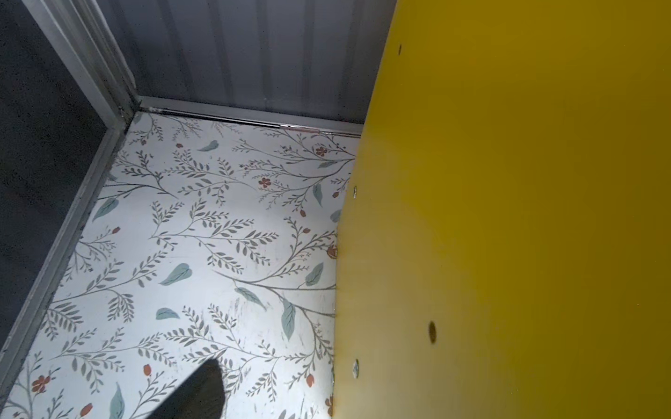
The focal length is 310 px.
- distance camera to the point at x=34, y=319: 34 centimetres
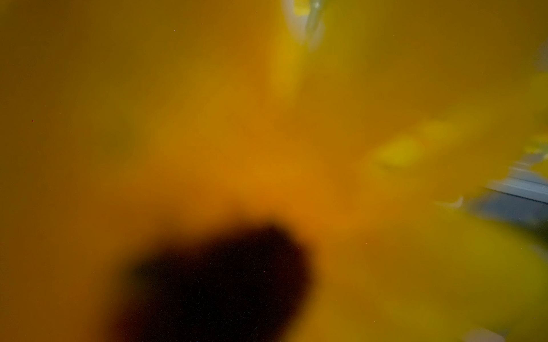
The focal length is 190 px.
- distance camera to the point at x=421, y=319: 4 centimetres
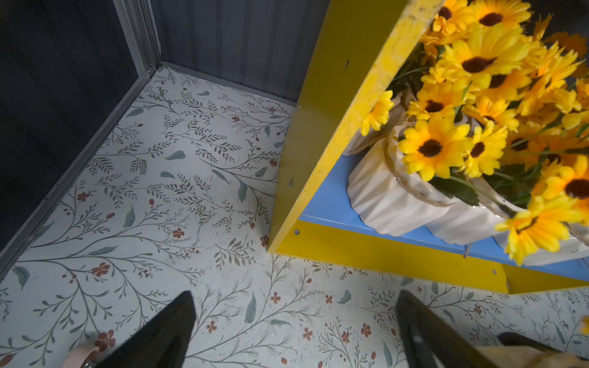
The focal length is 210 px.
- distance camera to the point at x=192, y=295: 27 centimetres
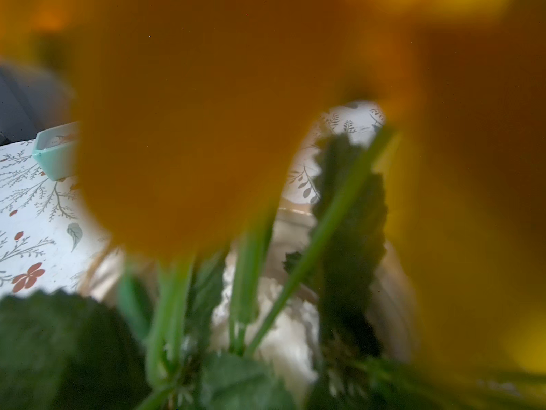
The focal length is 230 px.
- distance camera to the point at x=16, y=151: 26 centimetres
